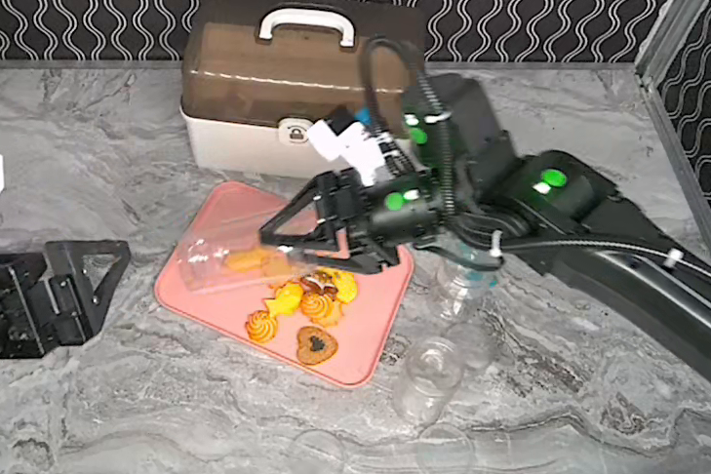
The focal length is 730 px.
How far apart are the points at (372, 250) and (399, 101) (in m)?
0.12
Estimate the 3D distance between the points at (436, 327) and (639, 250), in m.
0.49
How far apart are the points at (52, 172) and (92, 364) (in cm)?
31.5
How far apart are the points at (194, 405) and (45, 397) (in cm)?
18.2
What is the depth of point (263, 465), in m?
0.83
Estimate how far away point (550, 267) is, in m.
0.52
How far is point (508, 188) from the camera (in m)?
0.53
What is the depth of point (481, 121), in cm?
56.1
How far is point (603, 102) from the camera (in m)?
1.19
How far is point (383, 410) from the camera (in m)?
0.87
